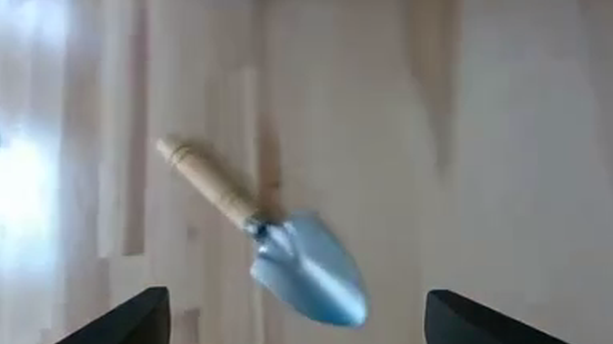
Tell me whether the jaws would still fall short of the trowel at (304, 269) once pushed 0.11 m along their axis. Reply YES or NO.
YES

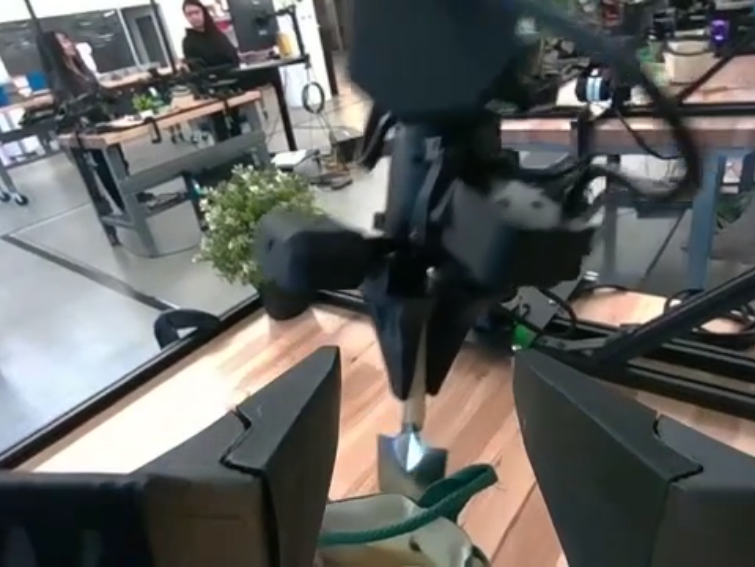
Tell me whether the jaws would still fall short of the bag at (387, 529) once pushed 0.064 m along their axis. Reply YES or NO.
YES

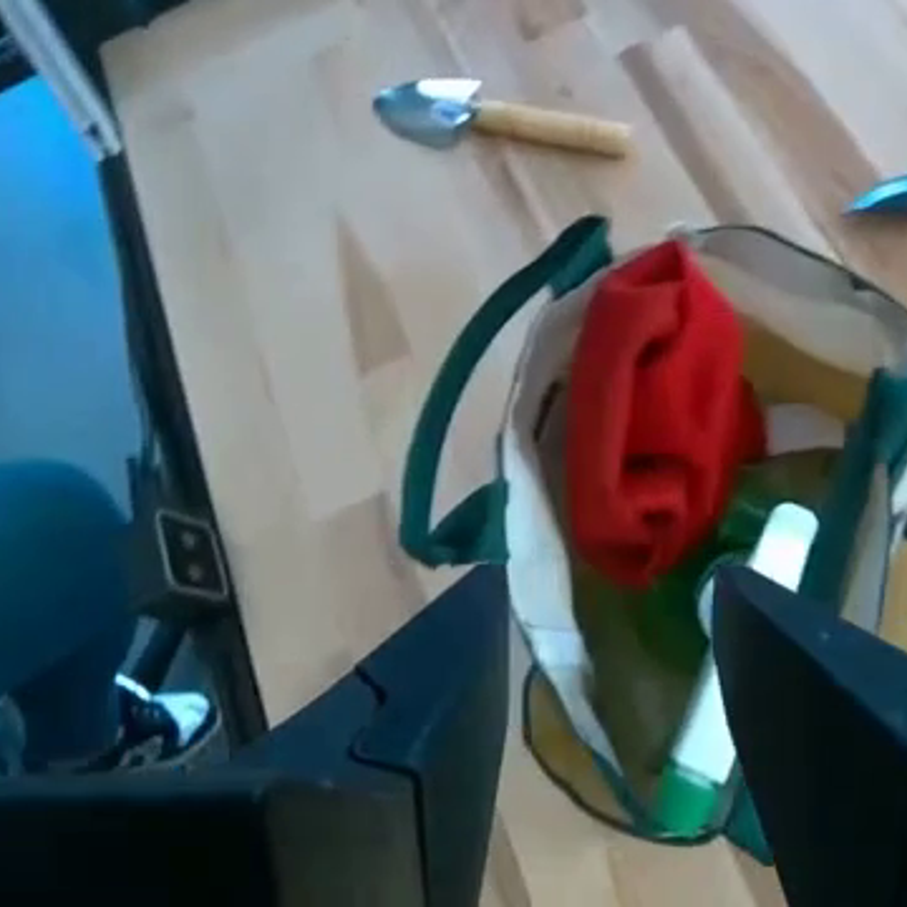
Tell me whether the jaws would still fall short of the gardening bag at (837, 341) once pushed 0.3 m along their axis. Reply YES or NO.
NO

